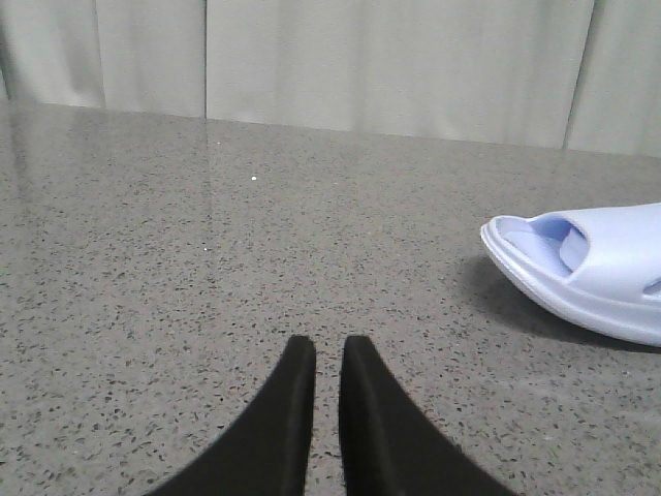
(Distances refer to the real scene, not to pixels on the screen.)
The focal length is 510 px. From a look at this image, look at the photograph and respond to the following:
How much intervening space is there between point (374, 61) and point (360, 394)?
21.72 inches

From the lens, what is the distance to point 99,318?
0.252 meters

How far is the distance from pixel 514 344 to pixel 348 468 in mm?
186

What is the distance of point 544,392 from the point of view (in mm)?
231

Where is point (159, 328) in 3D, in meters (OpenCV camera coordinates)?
(-0.084, 0.049, 0.249)

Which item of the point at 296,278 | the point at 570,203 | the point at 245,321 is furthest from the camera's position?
the point at 570,203

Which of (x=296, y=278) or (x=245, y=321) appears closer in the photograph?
(x=245, y=321)

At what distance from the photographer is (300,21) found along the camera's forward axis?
56.2 centimetres

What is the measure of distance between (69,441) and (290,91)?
47.3 centimetres

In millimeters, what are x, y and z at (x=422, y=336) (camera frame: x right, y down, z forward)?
(47, 56, 261)

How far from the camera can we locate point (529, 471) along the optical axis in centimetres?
19.2

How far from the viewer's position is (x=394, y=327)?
26.5cm

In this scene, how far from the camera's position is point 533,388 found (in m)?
0.233

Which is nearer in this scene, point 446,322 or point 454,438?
point 454,438

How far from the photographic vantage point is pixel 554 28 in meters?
0.570

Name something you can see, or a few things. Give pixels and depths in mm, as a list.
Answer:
- slipper (590, 269): 253 mm

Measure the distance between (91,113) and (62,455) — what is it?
0.494m

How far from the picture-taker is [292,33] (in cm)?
56.7
